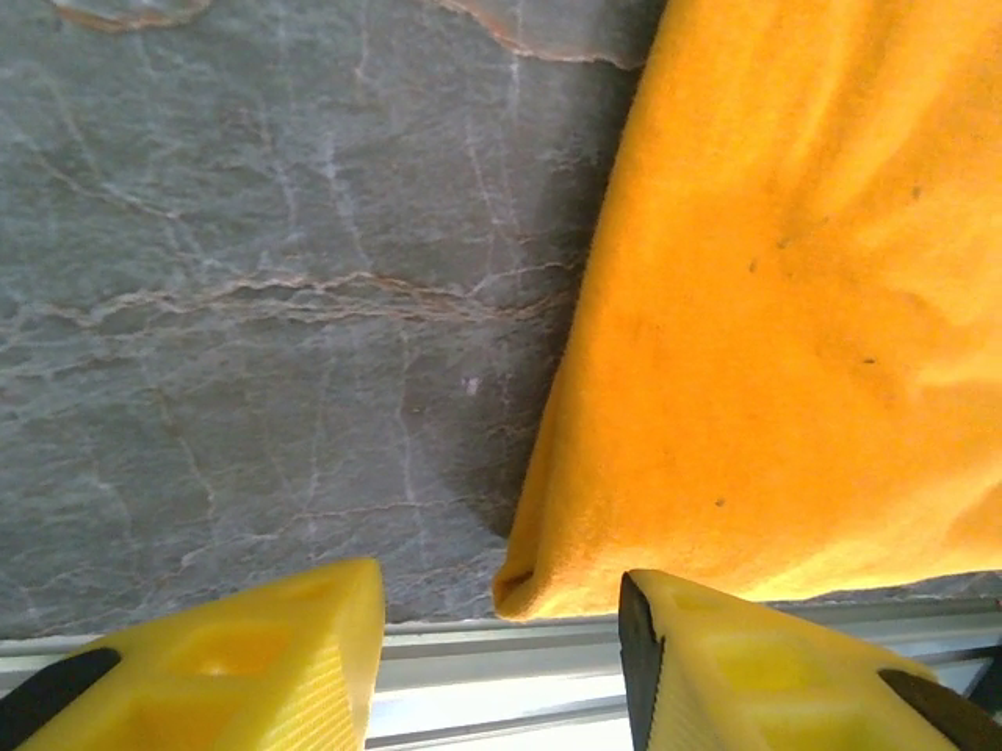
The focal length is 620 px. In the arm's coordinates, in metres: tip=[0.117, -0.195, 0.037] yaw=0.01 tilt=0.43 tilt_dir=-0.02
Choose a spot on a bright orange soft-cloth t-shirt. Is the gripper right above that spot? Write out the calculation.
Bright orange soft-cloth t-shirt: at (774, 415)
Where the gripper would land: (437, 496)
Gap right in the image ~ 0.064 m
Gap up in the image ~ 0.011 m
Image right, in the arm's axes = (cos(yaw), sin(yaw)) = (cos(0.01), sin(0.01)) = (1.000, 0.010)
Image up, in the arm's axes = (-sin(yaw), cos(yaw)) = (-0.010, 1.000)
Move = gap right * image right + gap up * image up = 0.064 * (1.000, 0.010) + 0.011 * (-0.010, 1.000) = (0.064, 0.012) m
Target = tip + move = (0.117, -0.195) + (0.064, 0.012) = (0.181, -0.183) m
Length of the move = sqrt(0.064**2 + 0.012**2) = 0.065 m
Lined up (within 0.02 m)? 0.065 >= 0.02, so no
